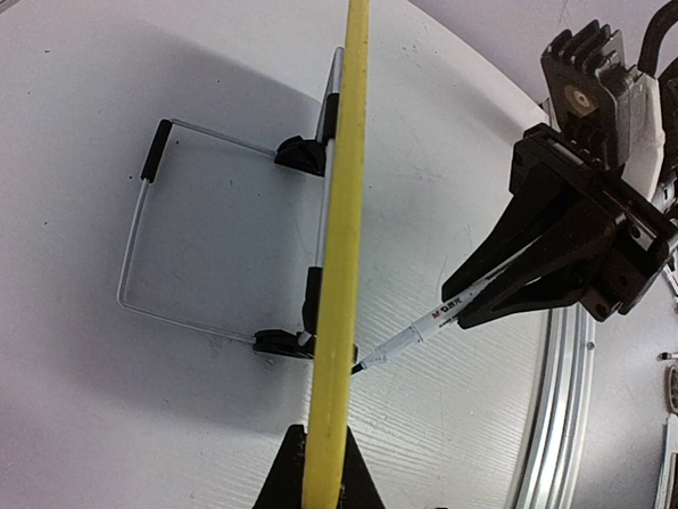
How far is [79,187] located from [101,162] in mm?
27

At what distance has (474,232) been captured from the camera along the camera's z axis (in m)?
0.400

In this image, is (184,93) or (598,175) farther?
(184,93)

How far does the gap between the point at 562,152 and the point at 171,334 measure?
260 mm

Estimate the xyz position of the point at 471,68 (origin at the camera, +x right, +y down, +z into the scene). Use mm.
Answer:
(214, -292, 544)

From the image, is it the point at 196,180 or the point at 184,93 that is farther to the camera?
the point at 184,93

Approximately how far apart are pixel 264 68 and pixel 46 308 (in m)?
0.294

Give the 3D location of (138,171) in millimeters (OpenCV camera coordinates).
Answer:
(-153, -63, 263)

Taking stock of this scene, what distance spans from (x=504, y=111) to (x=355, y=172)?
57.3cm

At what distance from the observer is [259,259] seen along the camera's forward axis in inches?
11.20

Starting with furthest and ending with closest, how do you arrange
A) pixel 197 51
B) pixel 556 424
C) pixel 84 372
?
pixel 556 424, pixel 197 51, pixel 84 372

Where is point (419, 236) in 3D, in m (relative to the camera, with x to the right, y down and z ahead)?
(0.076, -0.017, 0.362)

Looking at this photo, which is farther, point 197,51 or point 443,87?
point 443,87

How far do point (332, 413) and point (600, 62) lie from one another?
127mm

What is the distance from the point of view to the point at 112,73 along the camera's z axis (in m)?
0.278

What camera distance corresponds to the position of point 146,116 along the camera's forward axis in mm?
280

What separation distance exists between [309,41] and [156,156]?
0.240 meters

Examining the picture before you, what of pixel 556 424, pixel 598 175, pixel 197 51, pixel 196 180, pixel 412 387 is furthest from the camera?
pixel 556 424

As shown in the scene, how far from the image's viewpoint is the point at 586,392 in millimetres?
387

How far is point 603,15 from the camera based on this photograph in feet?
1.524

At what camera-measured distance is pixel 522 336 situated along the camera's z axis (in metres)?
0.382

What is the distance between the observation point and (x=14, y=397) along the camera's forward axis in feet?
0.570

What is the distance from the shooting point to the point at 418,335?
0.171 meters
